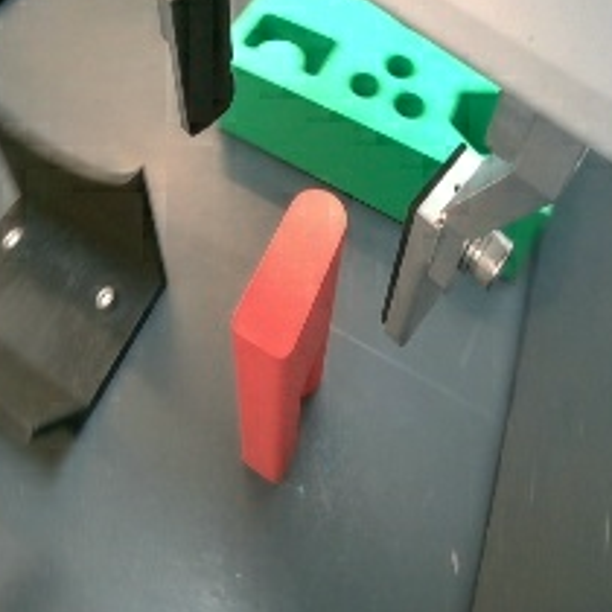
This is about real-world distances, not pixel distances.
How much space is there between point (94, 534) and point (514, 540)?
20.1cm

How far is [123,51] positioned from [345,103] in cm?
21.9

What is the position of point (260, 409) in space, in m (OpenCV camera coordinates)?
(-0.019, 0.032, 0.188)

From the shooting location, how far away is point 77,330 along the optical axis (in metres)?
0.26

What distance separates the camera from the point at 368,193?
12.56 inches

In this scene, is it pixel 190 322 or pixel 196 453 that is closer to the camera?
pixel 196 453

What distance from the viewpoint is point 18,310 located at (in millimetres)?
261

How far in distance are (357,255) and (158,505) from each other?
16.9 centimetres

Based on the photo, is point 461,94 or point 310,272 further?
point 461,94

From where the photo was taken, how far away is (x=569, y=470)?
0.22 meters

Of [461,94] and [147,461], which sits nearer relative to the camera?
[147,461]

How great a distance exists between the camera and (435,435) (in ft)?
0.85

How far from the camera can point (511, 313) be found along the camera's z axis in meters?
0.30

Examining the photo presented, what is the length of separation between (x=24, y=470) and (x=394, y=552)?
0.633 feet

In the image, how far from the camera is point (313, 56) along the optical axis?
34.2 centimetres

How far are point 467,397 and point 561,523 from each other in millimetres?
71

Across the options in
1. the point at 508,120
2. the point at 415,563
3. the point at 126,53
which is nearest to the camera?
the point at 508,120

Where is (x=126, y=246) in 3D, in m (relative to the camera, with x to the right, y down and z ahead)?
(-0.109, -0.027, 0.267)

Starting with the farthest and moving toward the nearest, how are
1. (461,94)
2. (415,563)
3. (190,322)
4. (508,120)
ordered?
(461,94), (190,322), (415,563), (508,120)

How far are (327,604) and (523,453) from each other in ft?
0.37

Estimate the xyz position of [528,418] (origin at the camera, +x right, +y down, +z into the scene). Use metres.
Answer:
(0.117, 0.044, 0.248)

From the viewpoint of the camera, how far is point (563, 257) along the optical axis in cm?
29.1

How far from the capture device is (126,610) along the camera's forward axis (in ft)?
0.68
